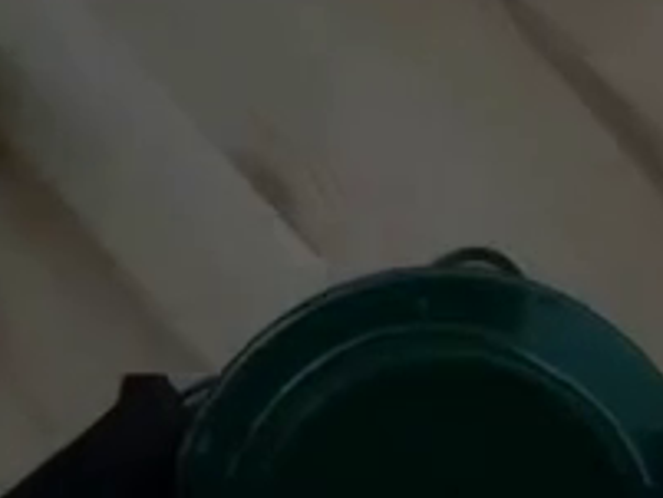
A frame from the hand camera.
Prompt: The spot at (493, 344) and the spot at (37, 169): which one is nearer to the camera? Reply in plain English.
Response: The spot at (493, 344), by the look of it.

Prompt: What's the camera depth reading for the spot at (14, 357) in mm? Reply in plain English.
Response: 303 mm, roughly.

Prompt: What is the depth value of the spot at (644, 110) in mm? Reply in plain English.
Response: Close to 302 mm.

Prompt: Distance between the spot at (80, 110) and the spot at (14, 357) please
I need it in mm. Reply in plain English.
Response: approx 73 mm

